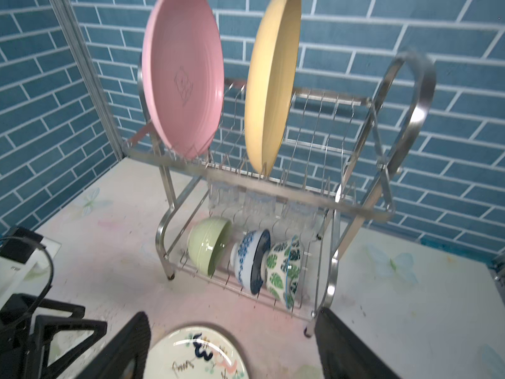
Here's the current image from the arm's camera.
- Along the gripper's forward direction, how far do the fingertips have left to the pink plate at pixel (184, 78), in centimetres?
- 29.5 centimetres
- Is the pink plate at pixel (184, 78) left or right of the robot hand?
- left
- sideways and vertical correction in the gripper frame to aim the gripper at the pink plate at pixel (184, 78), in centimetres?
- left by 6.3 centimetres and up by 9.4 centimetres
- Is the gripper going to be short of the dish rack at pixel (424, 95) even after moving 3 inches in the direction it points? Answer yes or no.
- yes
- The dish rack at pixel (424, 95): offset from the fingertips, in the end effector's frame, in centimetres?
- right by 18.3 centimetres, up by 7.9 centimetres and forward by 15.3 centimetres
